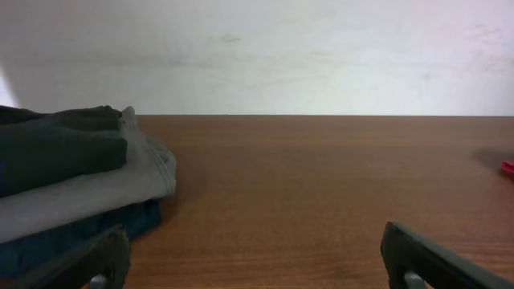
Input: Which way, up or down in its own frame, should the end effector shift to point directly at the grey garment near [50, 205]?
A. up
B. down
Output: B. down
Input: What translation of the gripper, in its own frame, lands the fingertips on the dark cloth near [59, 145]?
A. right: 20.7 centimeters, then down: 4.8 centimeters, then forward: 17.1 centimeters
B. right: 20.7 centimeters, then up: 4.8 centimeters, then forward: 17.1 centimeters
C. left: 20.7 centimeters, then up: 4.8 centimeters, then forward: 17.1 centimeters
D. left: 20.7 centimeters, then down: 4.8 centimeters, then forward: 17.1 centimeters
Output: D. left: 20.7 centimeters, then down: 4.8 centimeters, then forward: 17.1 centimeters
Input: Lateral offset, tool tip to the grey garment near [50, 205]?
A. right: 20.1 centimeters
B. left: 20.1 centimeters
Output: B. left: 20.1 centimeters
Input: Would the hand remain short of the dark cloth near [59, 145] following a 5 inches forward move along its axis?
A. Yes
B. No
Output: A. Yes
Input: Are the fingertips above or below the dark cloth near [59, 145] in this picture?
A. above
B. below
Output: B. below
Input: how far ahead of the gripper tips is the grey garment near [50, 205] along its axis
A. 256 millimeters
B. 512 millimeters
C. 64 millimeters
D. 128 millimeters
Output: D. 128 millimeters
